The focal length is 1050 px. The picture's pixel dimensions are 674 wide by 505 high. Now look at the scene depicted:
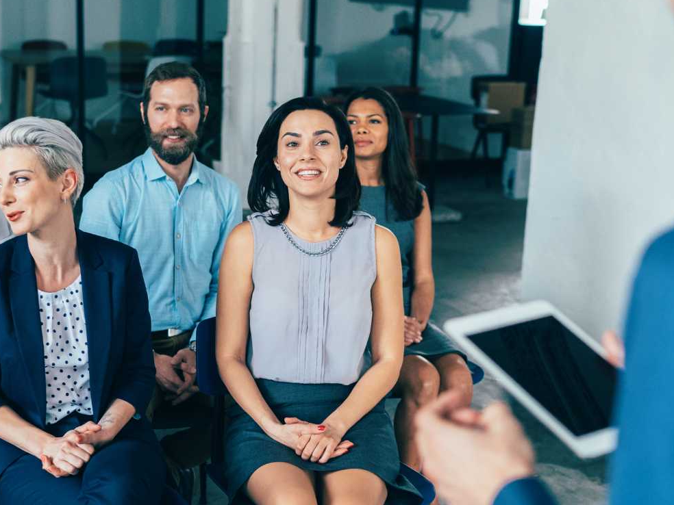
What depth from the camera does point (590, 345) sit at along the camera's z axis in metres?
1.47

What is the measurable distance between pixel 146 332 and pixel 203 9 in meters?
7.52

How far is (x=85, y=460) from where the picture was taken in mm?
2498

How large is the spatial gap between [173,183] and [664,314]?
3.01 metres

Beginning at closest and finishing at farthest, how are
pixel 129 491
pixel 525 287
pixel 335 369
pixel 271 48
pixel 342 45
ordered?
pixel 129 491, pixel 335 369, pixel 525 287, pixel 271 48, pixel 342 45

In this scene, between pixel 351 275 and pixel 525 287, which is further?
pixel 525 287

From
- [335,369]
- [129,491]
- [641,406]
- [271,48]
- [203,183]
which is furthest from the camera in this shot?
[271,48]

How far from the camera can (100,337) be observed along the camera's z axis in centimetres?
269

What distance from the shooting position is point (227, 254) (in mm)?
2959

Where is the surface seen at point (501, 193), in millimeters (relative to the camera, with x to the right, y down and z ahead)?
(1528, -547, 10026)

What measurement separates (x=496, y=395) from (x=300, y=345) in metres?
2.22

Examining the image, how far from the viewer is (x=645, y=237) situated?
409 cm

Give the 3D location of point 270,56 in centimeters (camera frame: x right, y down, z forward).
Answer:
(-53, -156, 838)

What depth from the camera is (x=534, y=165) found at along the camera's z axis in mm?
4708

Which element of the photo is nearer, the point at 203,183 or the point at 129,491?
the point at 129,491

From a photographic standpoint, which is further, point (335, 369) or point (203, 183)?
point (203, 183)

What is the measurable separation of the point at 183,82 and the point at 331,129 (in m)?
0.97

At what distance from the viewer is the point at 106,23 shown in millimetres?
9664

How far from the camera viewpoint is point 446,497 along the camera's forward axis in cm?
102

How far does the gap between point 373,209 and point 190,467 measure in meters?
1.09

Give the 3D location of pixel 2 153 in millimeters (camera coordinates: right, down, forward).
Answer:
(-886, -263, 2729)

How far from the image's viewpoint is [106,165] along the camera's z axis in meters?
9.78

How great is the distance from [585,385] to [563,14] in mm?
3420
